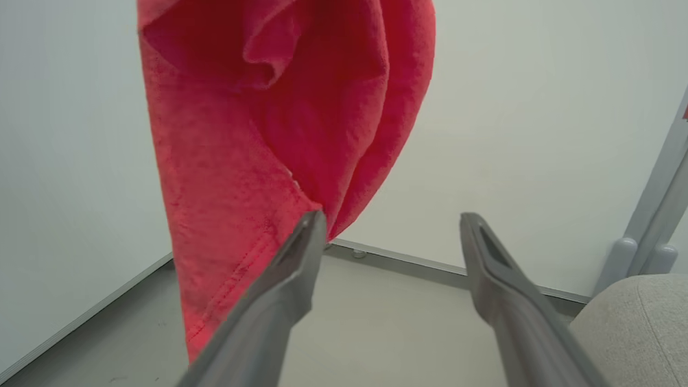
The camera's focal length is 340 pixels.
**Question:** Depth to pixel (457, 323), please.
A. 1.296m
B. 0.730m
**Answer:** B

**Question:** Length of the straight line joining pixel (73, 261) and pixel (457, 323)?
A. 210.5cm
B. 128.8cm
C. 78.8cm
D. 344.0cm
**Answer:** C

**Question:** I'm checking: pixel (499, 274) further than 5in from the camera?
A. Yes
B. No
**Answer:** B

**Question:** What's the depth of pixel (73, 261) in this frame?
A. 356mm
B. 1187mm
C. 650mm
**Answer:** C

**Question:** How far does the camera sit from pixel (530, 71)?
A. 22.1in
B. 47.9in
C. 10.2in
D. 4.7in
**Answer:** A

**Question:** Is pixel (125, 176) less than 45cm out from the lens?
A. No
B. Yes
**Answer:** A

